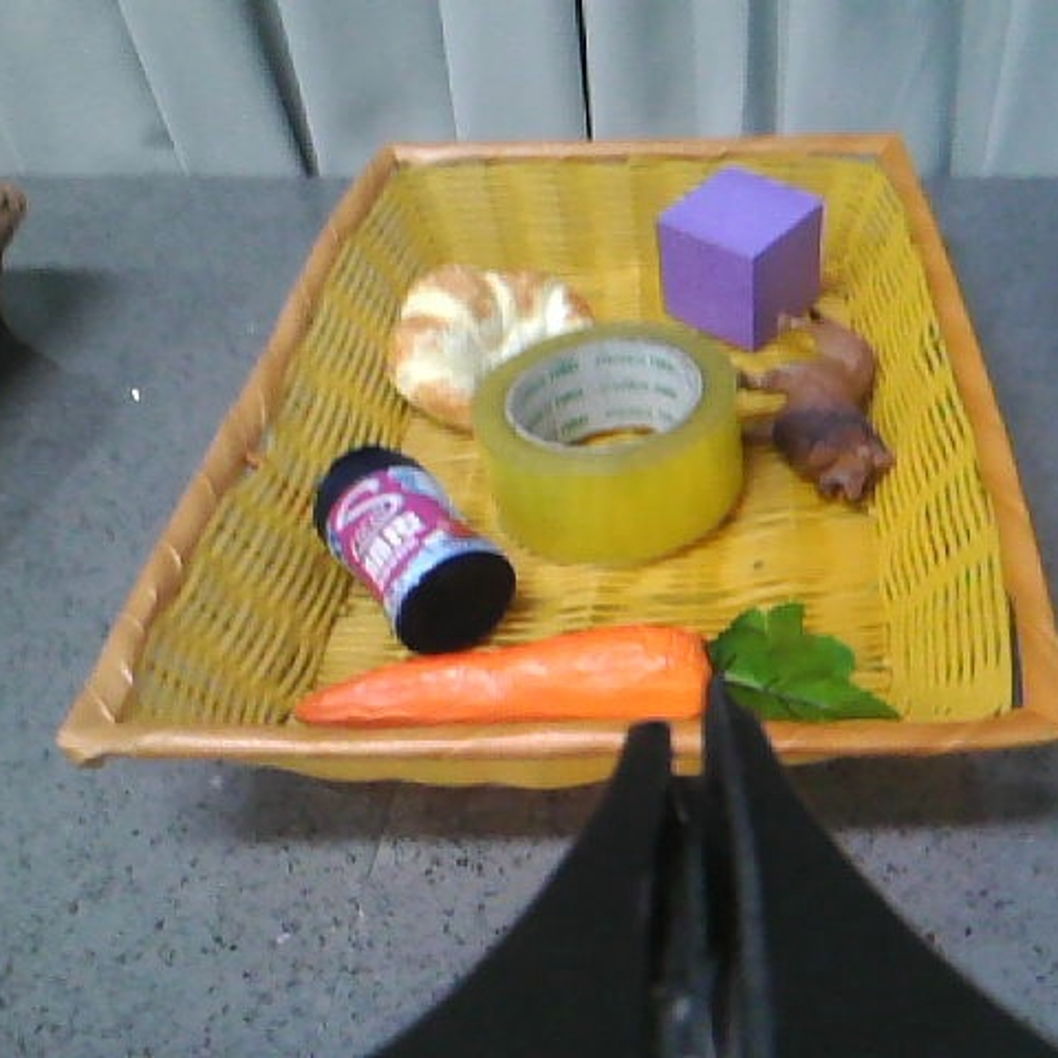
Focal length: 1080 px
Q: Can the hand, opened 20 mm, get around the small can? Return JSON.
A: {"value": false}
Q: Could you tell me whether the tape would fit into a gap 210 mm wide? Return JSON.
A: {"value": true}
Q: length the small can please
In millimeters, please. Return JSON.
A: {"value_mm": 87}
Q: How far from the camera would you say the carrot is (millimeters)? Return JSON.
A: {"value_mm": 350}
